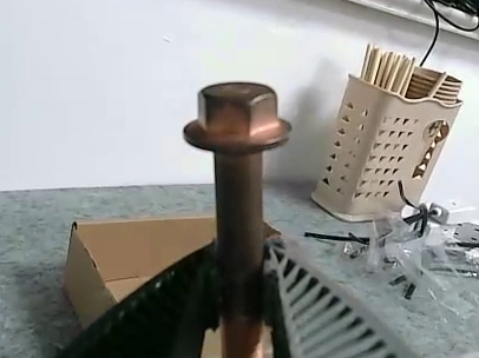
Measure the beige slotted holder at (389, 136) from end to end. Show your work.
Actual span ≈ 15.4 cm
Endpoints: (364, 220), (403, 97)
Span in pixels = √((403 - 364)² + (220 - 97)²) = 129 px
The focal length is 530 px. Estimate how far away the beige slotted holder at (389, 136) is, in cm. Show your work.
Distance from the camera = focal length × actual span / span in pixels = 530 × 15.4 / 129 = 63.3 cm
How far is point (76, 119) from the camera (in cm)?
49.9
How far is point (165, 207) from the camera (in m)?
0.535
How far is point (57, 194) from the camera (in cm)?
50.2
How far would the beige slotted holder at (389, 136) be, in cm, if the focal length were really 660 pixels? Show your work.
Distance from the camera = focal length × actual span / span in pixels = 660 × 15.4 / 129 = 78.8 cm
